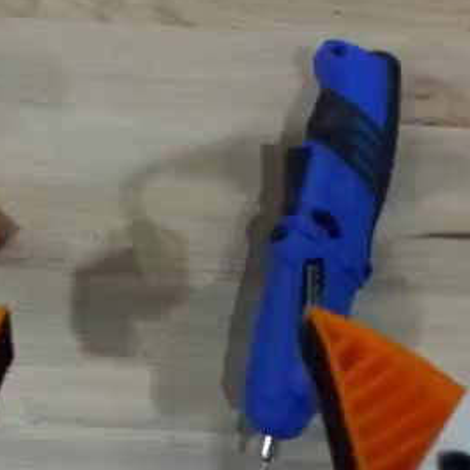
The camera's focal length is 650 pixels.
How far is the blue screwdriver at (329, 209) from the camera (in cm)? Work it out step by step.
Actual span ≈ 19.8 cm
Edge pixels: (282, 438), (362, 51)
Apparent span = √((362 − 282)² + (438 − 51)²) = 395 px
Distance from the camera = focal length × actual span ÷ apparent span = 650 × 19.8 ÷ 395 = 32.6 cm
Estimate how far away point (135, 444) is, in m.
0.381
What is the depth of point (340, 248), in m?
0.321
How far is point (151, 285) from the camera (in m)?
0.368
